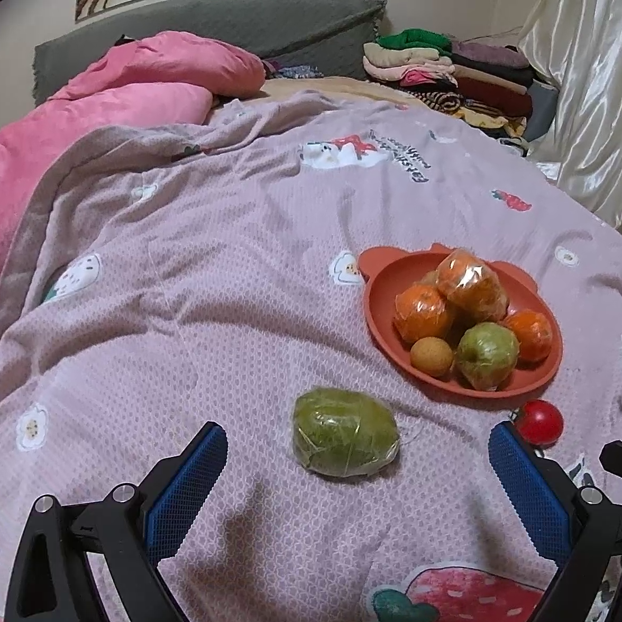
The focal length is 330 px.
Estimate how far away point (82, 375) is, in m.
0.15
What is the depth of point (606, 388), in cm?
20.7
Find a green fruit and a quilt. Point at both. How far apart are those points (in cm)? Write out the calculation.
Green fruit: pixel (345, 438), depth ≈ 13.9 cm
Quilt: pixel (188, 296), depth ≈ 19.6 cm
Gap in the image plane ≈ 12.9 cm
Depth gap = 19.6 − 13.9 = 5.7 cm
Total distance = √(gap in the image plane² + depth gap²) = √(12.9² + 5.7²) = 14.1 cm
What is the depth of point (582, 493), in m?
0.06
